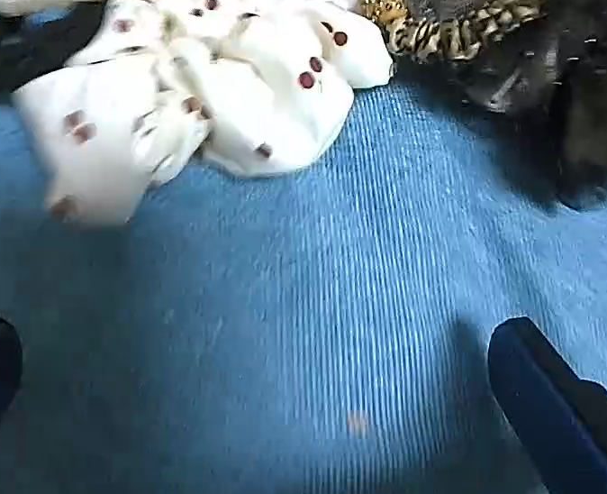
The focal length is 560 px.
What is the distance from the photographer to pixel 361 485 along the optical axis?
0.11 meters

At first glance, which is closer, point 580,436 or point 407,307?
point 580,436

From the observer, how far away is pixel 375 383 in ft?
0.38

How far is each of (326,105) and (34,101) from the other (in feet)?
0.22

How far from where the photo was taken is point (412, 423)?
0.11 m

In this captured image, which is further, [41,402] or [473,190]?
[473,190]

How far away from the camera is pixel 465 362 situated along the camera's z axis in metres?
0.12

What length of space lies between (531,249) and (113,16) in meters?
0.12

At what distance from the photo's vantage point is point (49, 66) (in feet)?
0.38

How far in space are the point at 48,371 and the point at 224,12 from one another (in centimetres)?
9.5

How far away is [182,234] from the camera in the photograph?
0.414ft

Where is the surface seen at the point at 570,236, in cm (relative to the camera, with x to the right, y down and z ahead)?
(7.0, -0.1, 13.3)

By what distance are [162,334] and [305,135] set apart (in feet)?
0.18

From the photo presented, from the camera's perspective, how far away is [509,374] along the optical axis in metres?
0.10

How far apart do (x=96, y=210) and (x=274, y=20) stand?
0.197 feet

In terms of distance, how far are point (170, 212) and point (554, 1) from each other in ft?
0.35

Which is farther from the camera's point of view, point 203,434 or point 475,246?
point 475,246

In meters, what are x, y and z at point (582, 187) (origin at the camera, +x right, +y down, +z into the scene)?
(0.069, -0.012, 0.123)

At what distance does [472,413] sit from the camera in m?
0.12

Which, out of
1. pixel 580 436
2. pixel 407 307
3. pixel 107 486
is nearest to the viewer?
pixel 580 436

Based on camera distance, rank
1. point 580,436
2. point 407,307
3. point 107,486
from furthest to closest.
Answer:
point 407,307 > point 107,486 > point 580,436

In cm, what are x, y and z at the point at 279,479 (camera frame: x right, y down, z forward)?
(-0.4, 4.8, 10.8)

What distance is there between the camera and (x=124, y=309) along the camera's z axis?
0.389 ft
